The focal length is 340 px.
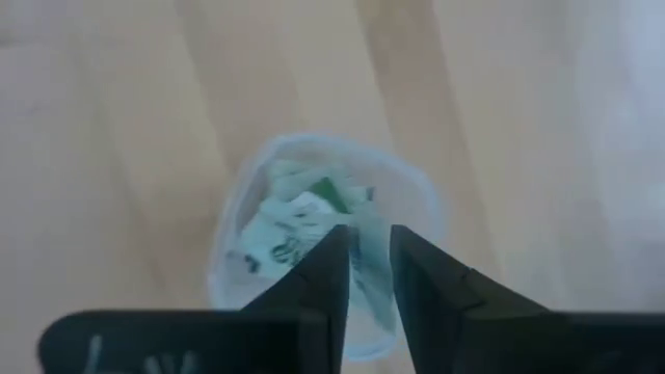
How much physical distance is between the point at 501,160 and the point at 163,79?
19.4cm

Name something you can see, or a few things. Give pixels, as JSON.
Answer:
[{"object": "clear cup", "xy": [405, 197]}]

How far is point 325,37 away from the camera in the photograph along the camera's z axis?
178 millimetres

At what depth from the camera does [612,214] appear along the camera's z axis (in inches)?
9.15

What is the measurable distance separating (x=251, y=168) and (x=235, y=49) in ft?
0.196

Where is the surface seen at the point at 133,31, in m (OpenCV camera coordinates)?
(-0.092, -0.072, 0.155)

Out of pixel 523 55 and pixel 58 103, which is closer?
pixel 58 103

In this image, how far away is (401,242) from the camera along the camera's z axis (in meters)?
0.089

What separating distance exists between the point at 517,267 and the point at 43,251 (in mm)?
257

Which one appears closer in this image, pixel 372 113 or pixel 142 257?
pixel 142 257

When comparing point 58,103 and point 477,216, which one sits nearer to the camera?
point 58,103

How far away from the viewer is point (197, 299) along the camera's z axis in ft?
0.545

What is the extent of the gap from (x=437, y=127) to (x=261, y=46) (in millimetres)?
107

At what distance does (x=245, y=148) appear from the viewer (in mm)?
169

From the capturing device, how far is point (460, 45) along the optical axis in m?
0.198

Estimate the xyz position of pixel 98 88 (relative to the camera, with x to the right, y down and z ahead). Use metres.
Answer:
(-0.107, -0.044, 0.152)

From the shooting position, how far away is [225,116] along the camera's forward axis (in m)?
0.167

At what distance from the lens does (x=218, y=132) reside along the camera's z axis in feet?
0.545
